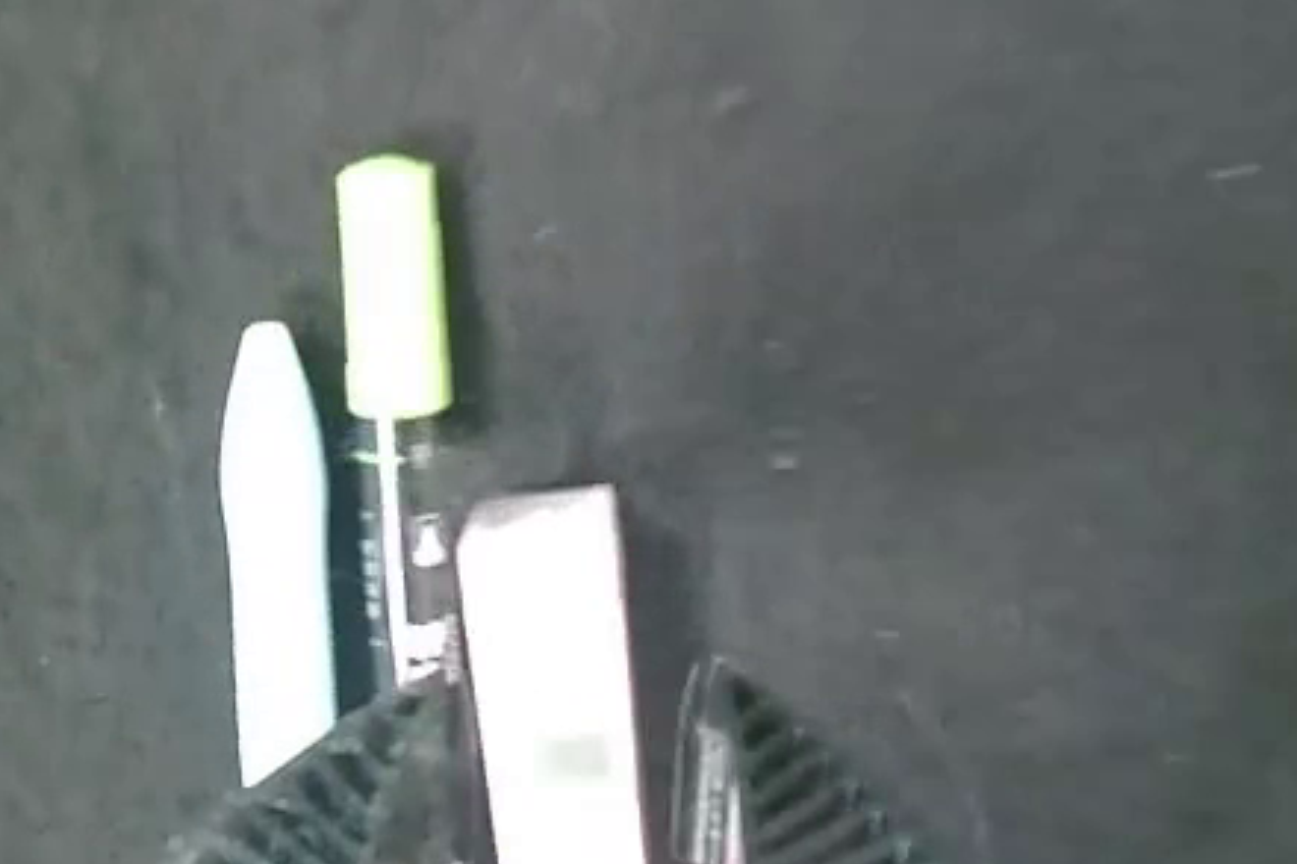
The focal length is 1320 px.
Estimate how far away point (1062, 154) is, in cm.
14.3
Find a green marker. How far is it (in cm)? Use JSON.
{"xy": [390, 287], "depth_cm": 14.3}
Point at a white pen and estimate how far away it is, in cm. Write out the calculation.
Position in the image: (278, 555)
Opposite edges: (227, 554), (328, 549)
Apparent size = sqrt((328 - 227)^2 + (554 - 549)^2) = 101 px
True size: about 1.1 cm
Depth = focal length * true size / apparent size = 1320 * 1.1 / 101 = 14.4 cm
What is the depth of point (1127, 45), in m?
0.139
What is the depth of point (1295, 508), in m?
0.155
